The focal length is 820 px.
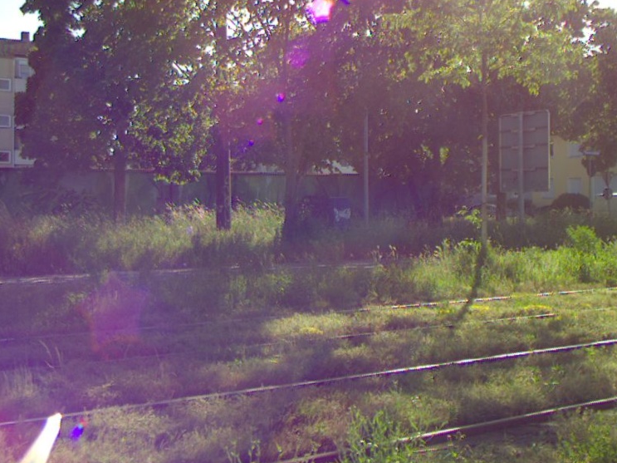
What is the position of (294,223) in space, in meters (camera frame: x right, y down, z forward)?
(-0.40, -0.21, 21.65)

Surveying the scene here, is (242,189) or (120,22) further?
(242,189)

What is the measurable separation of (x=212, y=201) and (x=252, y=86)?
34.4 ft

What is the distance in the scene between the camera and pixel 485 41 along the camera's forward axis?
14.2 metres

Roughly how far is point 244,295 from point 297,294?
712 millimetres

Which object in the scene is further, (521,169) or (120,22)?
(521,169)

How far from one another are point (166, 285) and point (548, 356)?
18.3ft

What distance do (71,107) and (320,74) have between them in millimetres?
7409

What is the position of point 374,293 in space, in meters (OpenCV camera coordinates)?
(0.91, 0.84, 11.76)

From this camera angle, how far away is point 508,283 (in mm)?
13245

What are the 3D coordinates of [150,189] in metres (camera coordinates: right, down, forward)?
(-6.13, -1.56, 31.10)

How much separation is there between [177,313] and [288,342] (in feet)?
8.04

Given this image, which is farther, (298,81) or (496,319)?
(298,81)

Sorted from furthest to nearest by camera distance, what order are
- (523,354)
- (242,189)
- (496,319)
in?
(242,189) > (496,319) > (523,354)

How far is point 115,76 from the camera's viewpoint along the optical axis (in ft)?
63.4

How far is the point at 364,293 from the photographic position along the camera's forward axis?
1166 cm

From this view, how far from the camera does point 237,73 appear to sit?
23.2m

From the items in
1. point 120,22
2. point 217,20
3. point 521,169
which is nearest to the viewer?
point 217,20

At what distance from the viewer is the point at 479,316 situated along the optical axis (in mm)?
10201

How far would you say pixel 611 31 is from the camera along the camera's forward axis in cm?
3971

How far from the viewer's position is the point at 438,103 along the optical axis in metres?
33.0

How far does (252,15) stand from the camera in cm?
2133

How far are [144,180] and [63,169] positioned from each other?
7.13 meters
